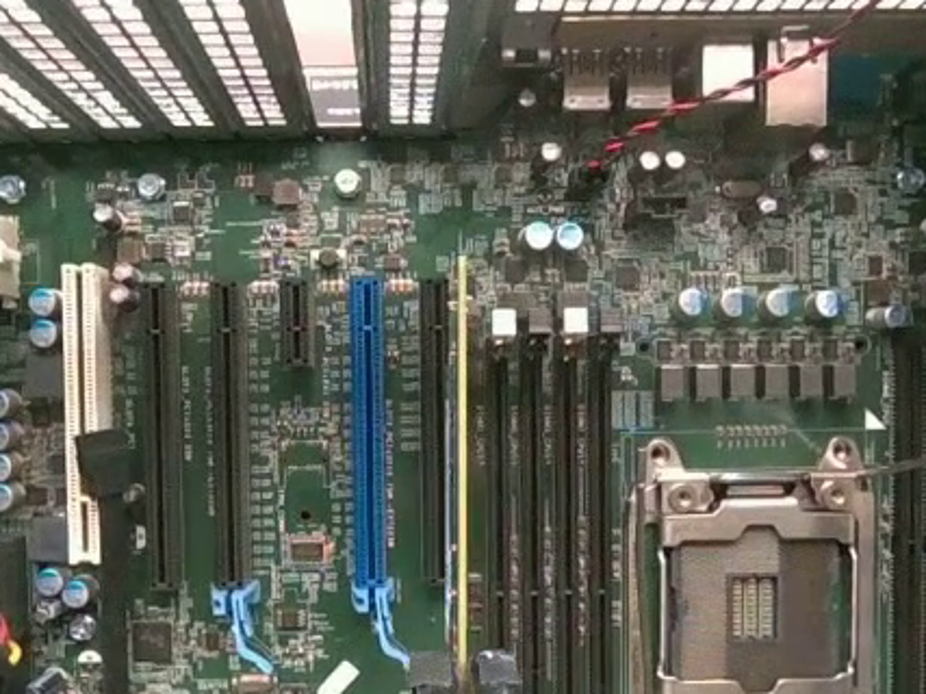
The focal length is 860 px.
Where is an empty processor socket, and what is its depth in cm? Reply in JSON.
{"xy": [755, 601], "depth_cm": 26.1}
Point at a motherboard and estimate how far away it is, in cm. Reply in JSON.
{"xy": [283, 493], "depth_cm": 26.0}
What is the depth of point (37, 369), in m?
0.252
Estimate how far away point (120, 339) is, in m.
0.257
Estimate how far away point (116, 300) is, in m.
0.245
